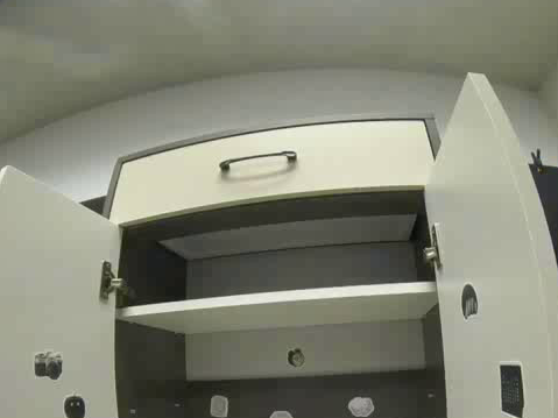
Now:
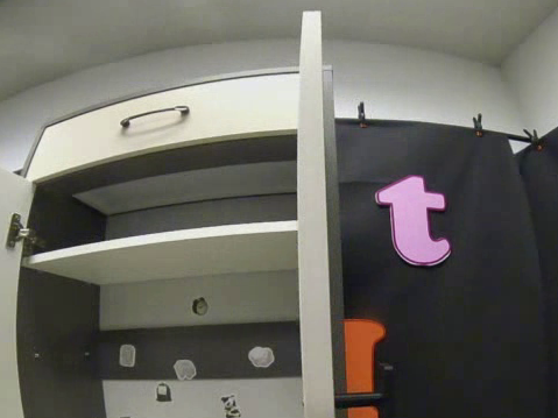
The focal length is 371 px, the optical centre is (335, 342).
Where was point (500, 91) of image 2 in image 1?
[542, 118]
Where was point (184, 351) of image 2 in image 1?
[280, 401]
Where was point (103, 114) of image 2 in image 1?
[194, 153]
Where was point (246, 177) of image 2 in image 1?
[349, 227]
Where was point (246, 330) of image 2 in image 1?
[345, 380]
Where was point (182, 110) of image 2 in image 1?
[289, 155]
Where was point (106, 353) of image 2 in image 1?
[195, 403]
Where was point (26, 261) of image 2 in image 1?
[120, 314]
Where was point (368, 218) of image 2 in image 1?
hidden
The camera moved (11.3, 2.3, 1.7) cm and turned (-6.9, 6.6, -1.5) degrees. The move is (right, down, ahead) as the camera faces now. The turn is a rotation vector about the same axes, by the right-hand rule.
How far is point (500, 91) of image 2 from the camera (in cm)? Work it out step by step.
Match in image 1: (542, 118)
Lens distortion: too large to triangulate
Depth by eye ≈ 139.2 cm
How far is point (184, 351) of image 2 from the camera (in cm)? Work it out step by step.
Match in image 1: (280, 401)
Lens distortion: too large to triangulate
Depth by eye ≈ 72.8 cm
